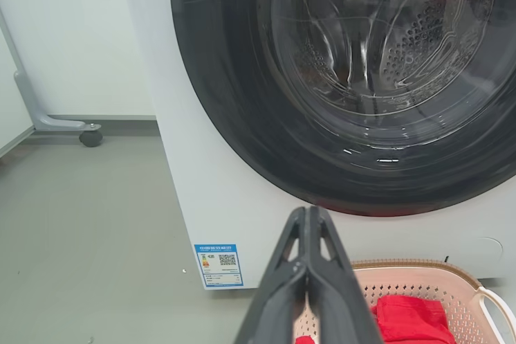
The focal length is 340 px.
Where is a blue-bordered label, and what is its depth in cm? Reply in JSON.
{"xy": [218, 255], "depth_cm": 56.4}
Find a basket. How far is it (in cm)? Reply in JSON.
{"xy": [430, 279], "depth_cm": 50.6}
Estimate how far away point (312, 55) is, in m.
0.421
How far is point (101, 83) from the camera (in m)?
1.074
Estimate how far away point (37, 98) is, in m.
1.094
